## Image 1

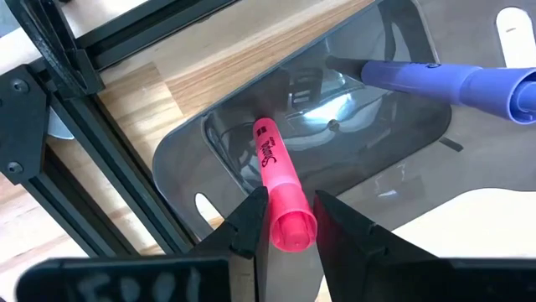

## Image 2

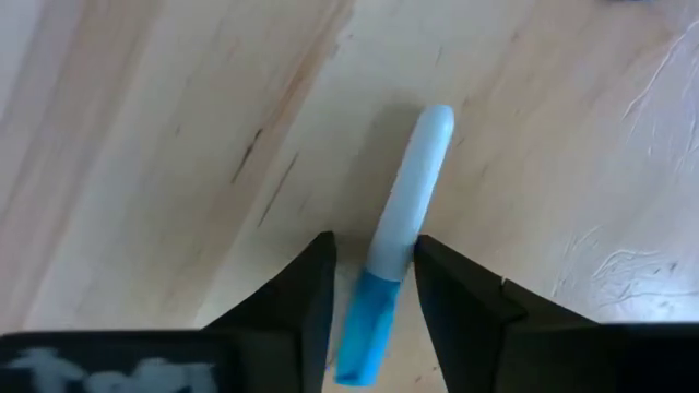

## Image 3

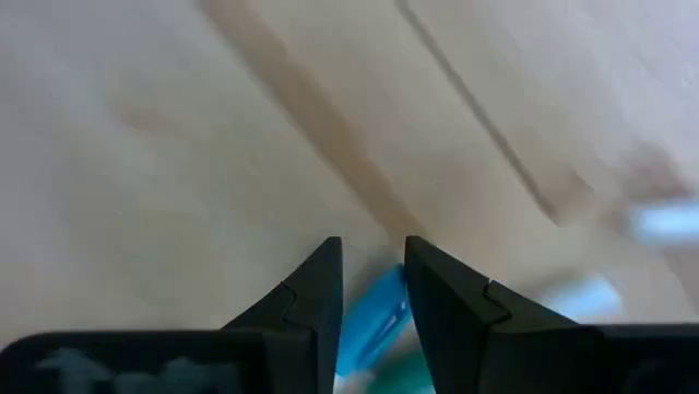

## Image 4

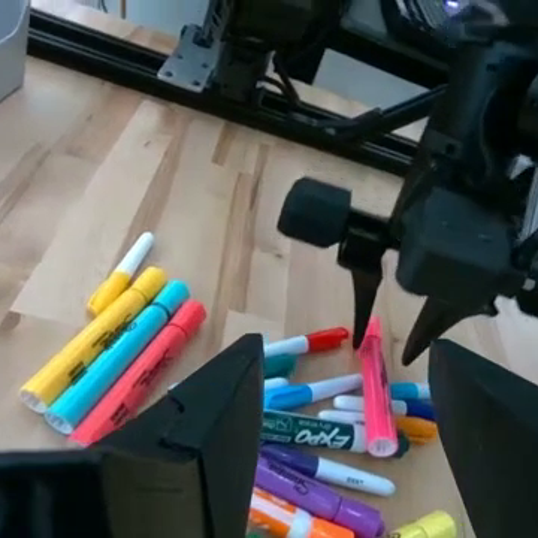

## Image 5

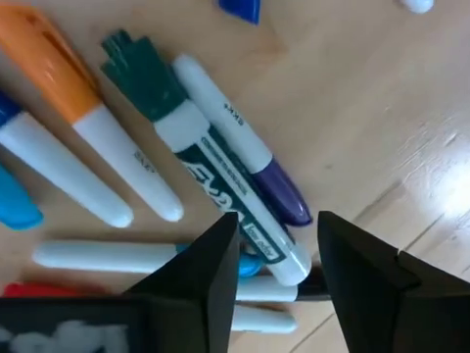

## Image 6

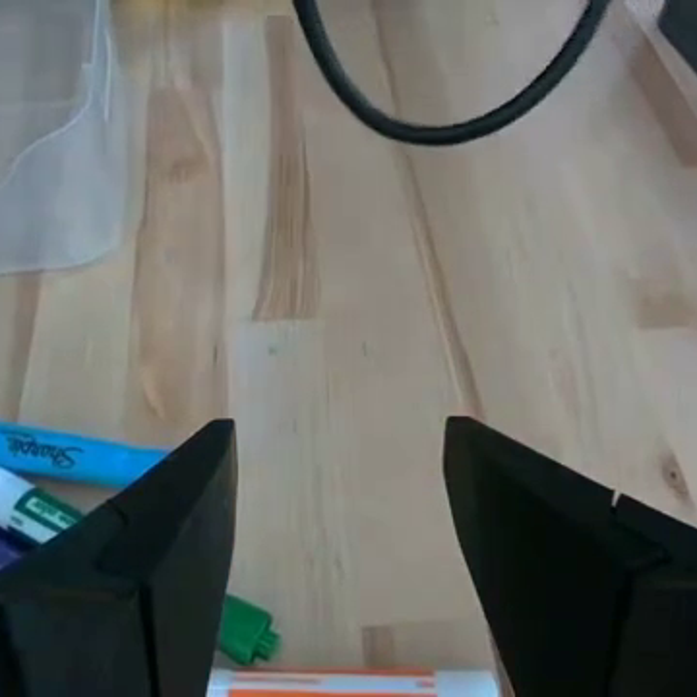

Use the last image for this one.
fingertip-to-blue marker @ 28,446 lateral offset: left 111 mm
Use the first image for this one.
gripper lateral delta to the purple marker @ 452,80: right 66 mm
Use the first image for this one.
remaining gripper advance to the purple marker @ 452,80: 19 mm
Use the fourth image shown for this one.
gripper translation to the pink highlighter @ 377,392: right 33 mm, down 122 mm and forward 169 mm
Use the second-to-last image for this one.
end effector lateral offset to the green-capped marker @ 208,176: left 27 mm
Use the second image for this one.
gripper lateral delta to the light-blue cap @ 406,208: right 4 mm
